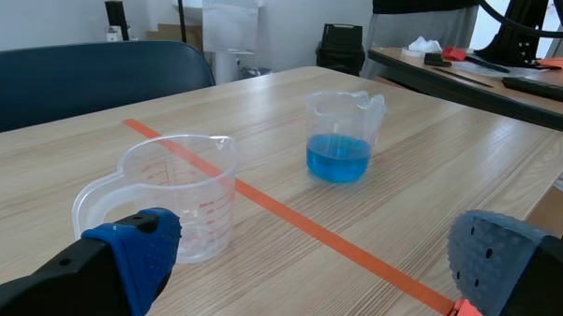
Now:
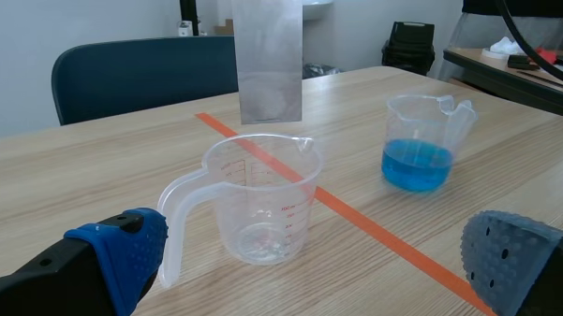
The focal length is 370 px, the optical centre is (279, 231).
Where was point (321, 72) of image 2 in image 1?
[258, 74]
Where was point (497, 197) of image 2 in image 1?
[414, 183]
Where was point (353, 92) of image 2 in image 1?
[282, 92]
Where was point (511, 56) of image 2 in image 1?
[426, 54]
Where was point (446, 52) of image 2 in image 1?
[370, 52]
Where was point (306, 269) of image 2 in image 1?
[234, 264]
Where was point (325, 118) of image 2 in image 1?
[254, 118]
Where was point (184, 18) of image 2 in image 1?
[112, 23]
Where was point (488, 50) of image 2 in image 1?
[407, 48]
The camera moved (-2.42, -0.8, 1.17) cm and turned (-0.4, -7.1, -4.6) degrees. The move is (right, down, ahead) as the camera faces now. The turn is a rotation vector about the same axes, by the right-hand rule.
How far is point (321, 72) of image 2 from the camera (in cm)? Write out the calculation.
Same point in image 1: (258, 74)
Lens distortion: small
With the camera's turn undone = (258, 74) rotated by (0.4, 7.1, 4.6) degrees = (317, 71)
Parallax in x = 317 − 321 = -4 px, too small to triangulate
Depth by eye ≈ 256.6 cm
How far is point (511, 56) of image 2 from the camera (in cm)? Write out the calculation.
Same point in image 1: (426, 54)
Lens distortion: small
With the camera's turn undone = (426, 54) rotated by (0.4, 7.1, 4.6) degrees = (498, 55)
Parallax in x = 498 − 511 = -13 px
Pixels from centre = 498 − 279 = 219 px
Depth = (focal length × move right − pixels from centre × move ahead) ÷ parallax = (370 × (-2.42) − 219 × 1.17) ÷ (-13) = (-895.4 − 256.23) ÷ (-13) = -1151.63 ÷ (-13) = 88.6 cm
